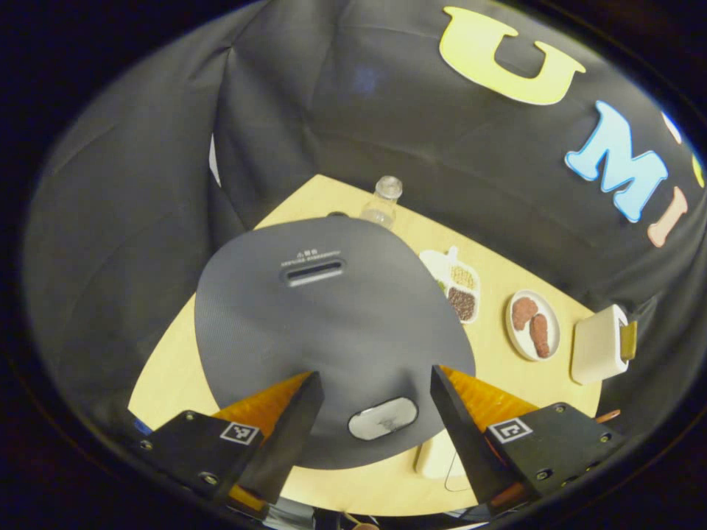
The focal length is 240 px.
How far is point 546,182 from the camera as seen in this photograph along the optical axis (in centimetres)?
40.2

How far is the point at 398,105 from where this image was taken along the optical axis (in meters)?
0.410

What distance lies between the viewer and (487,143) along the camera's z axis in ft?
1.329

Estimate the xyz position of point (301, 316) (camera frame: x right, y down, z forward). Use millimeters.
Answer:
(-43, 48, 185)

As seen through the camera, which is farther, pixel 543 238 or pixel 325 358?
pixel 543 238

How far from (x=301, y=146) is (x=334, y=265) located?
548 millimetres

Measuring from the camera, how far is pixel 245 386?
0.473 ft

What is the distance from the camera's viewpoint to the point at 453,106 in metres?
0.366

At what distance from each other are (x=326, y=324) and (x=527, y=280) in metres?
0.650

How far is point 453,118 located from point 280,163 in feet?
1.658

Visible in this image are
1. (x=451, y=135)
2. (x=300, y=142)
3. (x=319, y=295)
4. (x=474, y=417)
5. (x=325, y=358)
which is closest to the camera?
(x=474, y=417)

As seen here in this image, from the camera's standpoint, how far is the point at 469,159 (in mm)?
457

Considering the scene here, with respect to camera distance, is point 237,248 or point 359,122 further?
point 359,122

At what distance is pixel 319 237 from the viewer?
234mm

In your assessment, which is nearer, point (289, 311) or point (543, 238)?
point (289, 311)

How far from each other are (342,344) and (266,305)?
0.236 ft

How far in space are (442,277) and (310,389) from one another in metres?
0.427

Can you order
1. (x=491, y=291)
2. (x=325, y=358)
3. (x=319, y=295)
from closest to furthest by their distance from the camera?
(x=325, y=358)
(x=319, y=295)
(x=491, y=291)

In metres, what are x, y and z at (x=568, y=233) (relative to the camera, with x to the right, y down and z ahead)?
(0.622, -0.114, 0.463)

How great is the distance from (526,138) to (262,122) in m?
0.690

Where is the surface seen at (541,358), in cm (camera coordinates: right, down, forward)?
(43.8, 25.1, 37.8)

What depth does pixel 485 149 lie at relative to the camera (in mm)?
419

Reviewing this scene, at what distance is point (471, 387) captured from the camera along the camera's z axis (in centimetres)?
10.4
